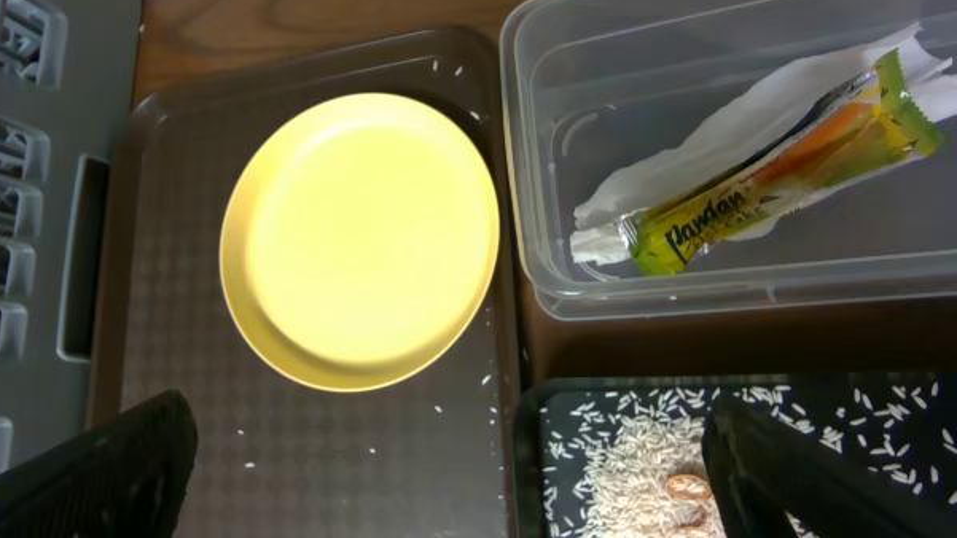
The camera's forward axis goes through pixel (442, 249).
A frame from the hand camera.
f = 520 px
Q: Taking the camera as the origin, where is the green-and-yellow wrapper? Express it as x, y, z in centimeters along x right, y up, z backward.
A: [18.4, 5.1, -22.3]
